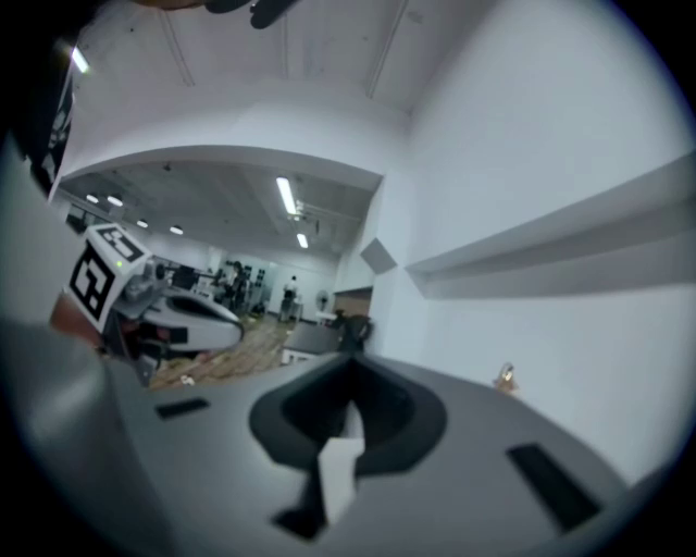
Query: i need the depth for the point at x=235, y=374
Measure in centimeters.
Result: 171.5
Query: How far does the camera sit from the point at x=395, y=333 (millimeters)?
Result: 835
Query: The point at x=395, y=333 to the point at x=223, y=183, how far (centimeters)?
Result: 507.6
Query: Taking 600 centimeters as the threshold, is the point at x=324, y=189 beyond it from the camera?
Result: Nope.
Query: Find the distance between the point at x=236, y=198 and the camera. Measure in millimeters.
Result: 3959
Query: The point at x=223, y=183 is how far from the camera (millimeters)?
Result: 3222
